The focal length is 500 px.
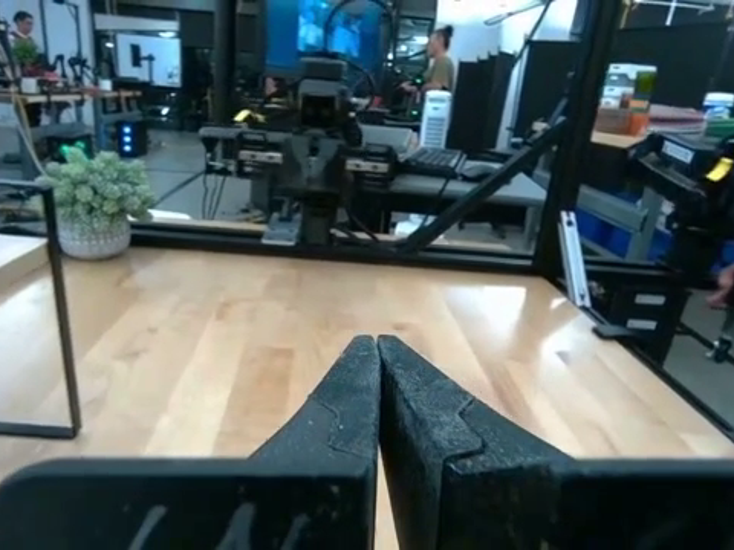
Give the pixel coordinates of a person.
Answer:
(441, 61)

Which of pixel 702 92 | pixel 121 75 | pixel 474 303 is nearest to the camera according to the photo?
pixel 474 303

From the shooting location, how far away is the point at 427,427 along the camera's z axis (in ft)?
0.221

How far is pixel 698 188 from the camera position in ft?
2.509

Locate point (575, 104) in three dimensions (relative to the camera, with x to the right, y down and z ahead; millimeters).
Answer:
(291, -239, 715)

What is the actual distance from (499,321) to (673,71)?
122.77 inches

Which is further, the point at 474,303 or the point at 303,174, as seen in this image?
the point at 474,303

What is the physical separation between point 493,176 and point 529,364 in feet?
1.085

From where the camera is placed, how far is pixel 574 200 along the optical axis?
0.765 metres

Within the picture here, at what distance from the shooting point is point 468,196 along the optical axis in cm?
75.2

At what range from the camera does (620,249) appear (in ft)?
8.467

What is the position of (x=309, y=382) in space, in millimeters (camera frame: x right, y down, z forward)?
(-52, 96, 440)

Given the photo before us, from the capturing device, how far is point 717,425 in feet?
1.484

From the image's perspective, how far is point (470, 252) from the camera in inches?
32.64

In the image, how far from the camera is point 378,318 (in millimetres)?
586

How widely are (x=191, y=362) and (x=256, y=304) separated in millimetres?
144

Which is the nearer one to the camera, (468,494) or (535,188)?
(468,494)

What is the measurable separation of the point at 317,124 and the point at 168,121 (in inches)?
179.18
